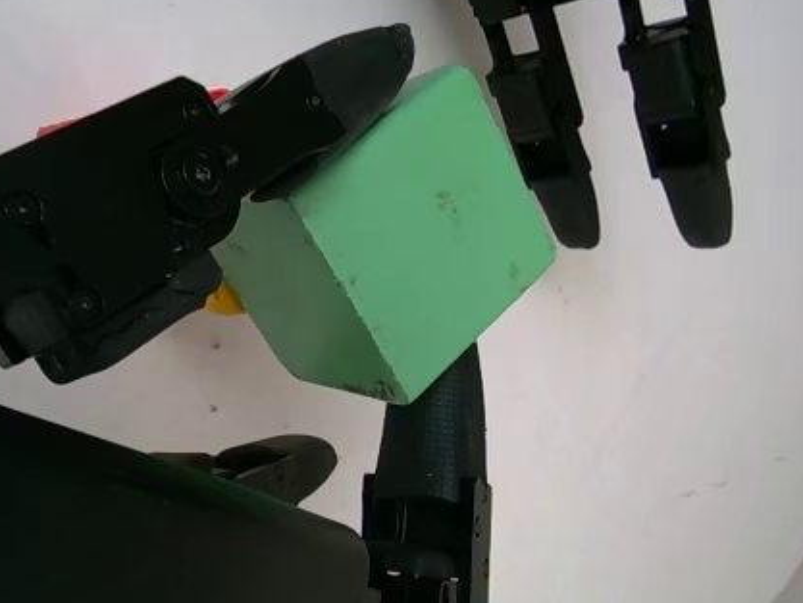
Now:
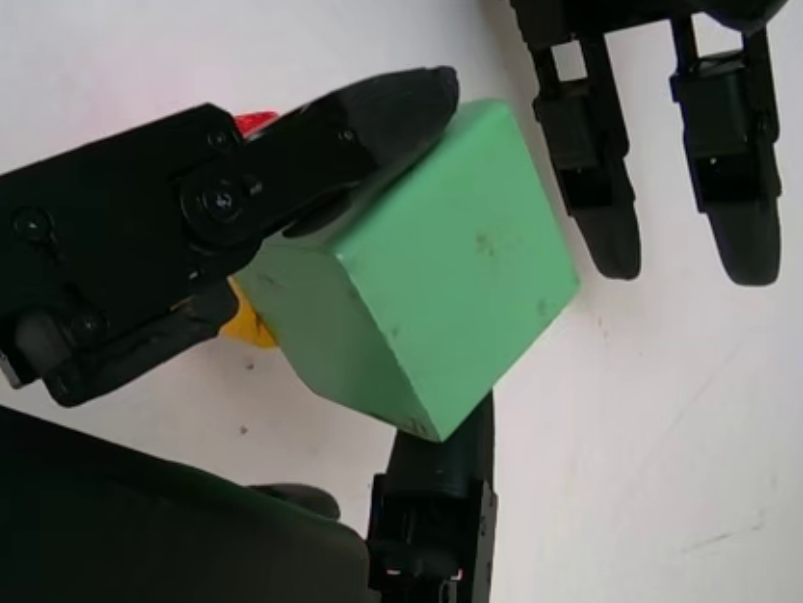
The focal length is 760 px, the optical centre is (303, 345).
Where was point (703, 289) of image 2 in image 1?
[659, 256]
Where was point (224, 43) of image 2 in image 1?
[177, 27]
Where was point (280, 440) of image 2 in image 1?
[251, 418]
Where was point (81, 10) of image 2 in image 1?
out of view
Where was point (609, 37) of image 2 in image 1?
[558, 9]
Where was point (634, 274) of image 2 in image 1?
[593, 243]
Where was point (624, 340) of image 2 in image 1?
[585, 307]
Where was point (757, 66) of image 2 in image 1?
[701, 31]
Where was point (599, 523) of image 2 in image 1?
[569, 487]
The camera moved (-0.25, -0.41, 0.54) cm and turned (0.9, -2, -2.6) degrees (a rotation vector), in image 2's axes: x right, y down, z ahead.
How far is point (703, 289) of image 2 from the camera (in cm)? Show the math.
Match in image 1: (659, 256)
Lens distortion: small
Corrected for the turn = (659, 256) rotated by (-0.9, 2, 2.6) degrees = (695, 284)
Parallax in x = 695 - 703 = -8 px, too small to triangulate
Estimated depth ~ 45.1 cm
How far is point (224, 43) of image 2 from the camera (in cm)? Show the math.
Match in image 1: (177, 27)
Lens distortion: small
Corrected for the turn = (177, 27) rotated by (-0.9, 2, 2.6) degrees = (219, 38)
Parallax in x = 219 - 224 = -5 px, too small to triangulate
Estimated depth ~ 26.2 cm
